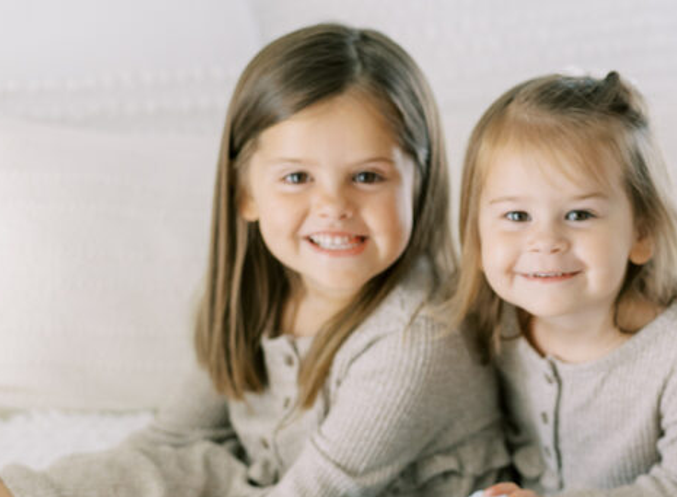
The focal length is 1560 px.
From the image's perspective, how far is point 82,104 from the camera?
2.00m

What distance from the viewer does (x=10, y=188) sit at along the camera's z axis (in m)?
1.84

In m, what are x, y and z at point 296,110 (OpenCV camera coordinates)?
(-0.04, -0.13, 1.52)

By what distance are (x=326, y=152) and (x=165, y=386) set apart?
17.0 inches

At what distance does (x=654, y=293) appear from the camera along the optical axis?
4.90 ft

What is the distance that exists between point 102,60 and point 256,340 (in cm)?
53

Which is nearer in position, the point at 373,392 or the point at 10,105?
the point at 373,392

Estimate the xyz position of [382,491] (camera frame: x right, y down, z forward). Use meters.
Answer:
(0.04, 0.24, 1.55)

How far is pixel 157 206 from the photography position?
186 cm

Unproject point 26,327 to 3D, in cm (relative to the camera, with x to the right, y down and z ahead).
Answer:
(-35, 9, 179)

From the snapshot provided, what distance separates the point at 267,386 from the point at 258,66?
0.34 meters

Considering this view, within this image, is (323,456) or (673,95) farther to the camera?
(673,95)

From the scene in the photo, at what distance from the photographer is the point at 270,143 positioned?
1.55 m

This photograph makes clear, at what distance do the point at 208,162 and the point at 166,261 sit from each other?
0.14m

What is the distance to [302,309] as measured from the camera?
166 centimetres

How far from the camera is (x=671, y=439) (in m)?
1.46

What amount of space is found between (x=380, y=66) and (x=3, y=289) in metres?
0.55

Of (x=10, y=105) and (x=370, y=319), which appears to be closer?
(x=370, y=319)

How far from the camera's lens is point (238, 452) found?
1702mm

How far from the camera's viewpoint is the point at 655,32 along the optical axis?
7.24 feet

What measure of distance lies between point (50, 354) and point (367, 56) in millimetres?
533
